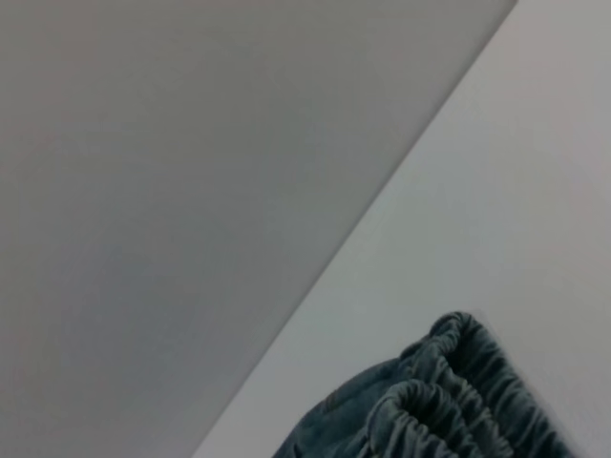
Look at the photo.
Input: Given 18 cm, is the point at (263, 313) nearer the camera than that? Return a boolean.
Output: False
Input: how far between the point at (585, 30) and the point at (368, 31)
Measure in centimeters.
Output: 10.8 cm.
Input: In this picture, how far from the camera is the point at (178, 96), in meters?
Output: 0.300 m.
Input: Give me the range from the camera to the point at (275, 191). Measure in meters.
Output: 0.357 m.
